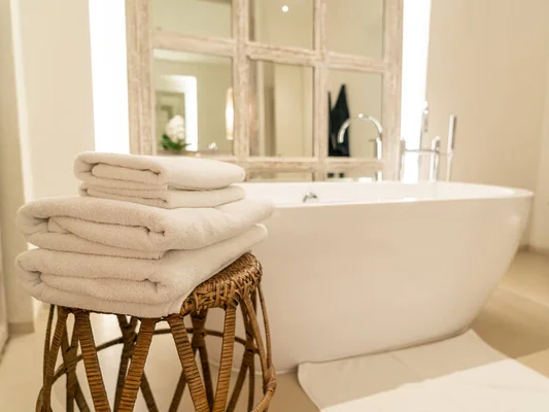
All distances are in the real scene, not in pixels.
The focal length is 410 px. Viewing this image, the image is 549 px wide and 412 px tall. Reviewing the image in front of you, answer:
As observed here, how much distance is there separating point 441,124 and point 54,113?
2.37 meters

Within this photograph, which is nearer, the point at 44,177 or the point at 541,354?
the point at 541,354

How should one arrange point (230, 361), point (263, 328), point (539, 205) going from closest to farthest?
1. point (230, 361)
2. point (263, 328)
3. point (539, 205)

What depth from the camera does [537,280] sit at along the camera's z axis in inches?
97.7

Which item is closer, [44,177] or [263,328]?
[263,328]

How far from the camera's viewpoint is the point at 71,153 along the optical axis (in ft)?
6.69

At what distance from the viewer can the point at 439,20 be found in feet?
9.08

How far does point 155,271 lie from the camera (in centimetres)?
60

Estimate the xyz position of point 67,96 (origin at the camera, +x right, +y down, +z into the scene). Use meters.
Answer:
(-0.99, -0.52, 2.02)

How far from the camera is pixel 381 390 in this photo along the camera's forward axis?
131 centimetres

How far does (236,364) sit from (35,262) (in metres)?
0.92

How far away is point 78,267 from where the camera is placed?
643 millimetres

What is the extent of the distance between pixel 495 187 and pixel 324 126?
1.07m

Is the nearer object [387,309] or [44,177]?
[387,309]

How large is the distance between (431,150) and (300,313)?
5.00 ft

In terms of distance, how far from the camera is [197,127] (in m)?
2.33

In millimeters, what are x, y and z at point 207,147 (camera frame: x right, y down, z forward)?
(-377, -329, 2356)

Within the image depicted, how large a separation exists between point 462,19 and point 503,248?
194 centimetres

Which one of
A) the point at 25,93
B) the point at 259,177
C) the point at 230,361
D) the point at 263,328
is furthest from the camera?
the point at 259,177

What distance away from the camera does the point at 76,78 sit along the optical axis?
6.63ft

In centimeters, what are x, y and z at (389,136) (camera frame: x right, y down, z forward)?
(79, -48, 282)

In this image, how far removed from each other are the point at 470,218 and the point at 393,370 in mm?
611

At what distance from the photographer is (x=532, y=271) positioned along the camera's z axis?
105 inches
